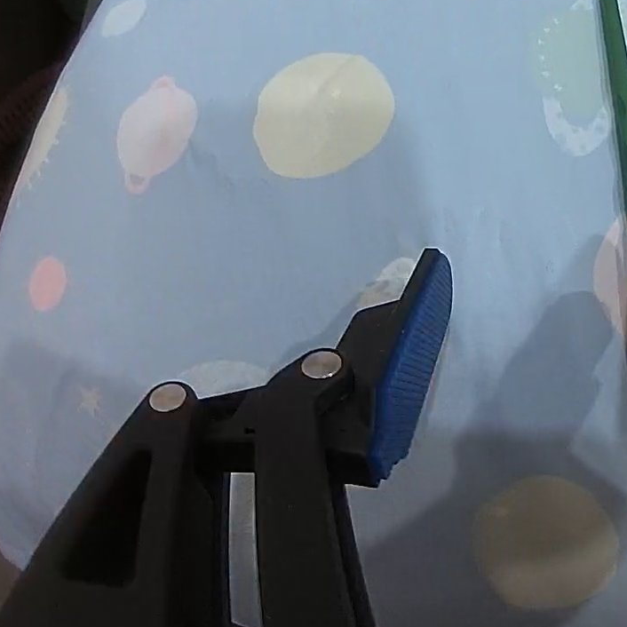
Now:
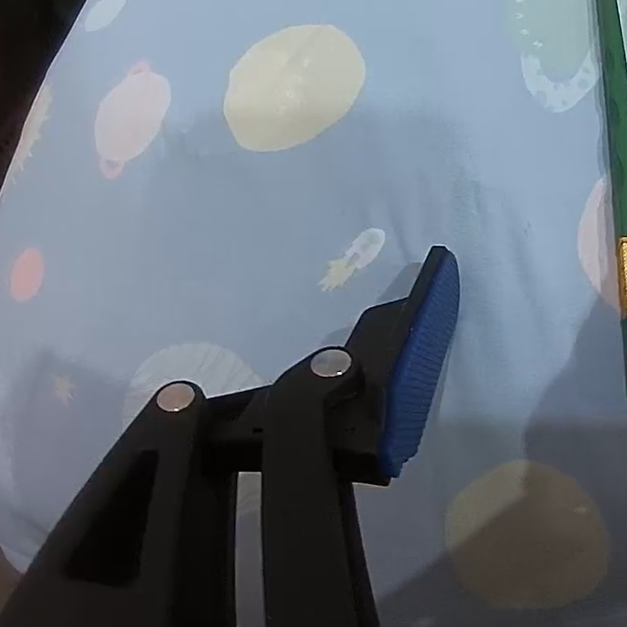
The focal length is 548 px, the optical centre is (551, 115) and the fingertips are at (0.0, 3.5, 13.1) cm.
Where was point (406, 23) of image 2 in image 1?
[432, 59]
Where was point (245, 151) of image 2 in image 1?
[275, 176]
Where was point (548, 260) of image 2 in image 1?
[567, 295]
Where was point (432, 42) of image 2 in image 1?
[457, 79]
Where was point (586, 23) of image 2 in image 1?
[601, 68]
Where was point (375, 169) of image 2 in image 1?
[401, 202]
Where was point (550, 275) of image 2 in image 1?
[568, 309]
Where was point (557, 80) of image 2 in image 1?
[576, 124]
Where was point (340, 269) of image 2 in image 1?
[372, 294]
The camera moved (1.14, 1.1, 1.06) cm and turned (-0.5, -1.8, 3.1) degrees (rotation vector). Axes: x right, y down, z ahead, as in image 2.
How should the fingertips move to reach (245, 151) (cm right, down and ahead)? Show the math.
In image 1: (275, 176)
Lens distortion: too large to triangulate
Estimated depth: about 13.9 cm
Right of the camera: about -8.8 cm
Down from the camera: about 1.0 cm
From the fingertips = (right, down, depth) - fingertips = (-8.8, 1.0, 13.9) - (0.0, 3.5, 13.1) = (-8.8, -2.5, 0.8) cm
Is that point where the fingertips would close? no
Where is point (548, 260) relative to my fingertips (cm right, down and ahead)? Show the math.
In image 1: (567, 295)
Lens distortion: small
Without the rotation = (567, 295) rotated by (0.5, 1.8, -3.1) degrees = (594, 288)
Parallax in x = 594 - 548 = 46 px
Pixels from centre = 594 - 551 = 43 px
Depth = (focal length * move right - pixels from centre * move ahead) / parallax = (548 * 1.14 - 43 * 1.06) / 46 = (624.72 - 45.58) / 46 = 579.14 / 46 = 12.6 cm
Right of the camera = (x - centre x) * depth / focal length = (548 - 551) * 12.6 / 548 = -0.1 cm
Down from the camera = (y - centre y) * depth / focal length = (260 - 115) * 12.6 / 548 = 3.3 cm
From the fingertips = (right, down, depth) - fingertips = (-0.1, 3.3, 12.6) - (0.0, 3.5, 13.1) = (-0.1, -0.2, -0.5) cm
Is that point where the fingertips would close? yes
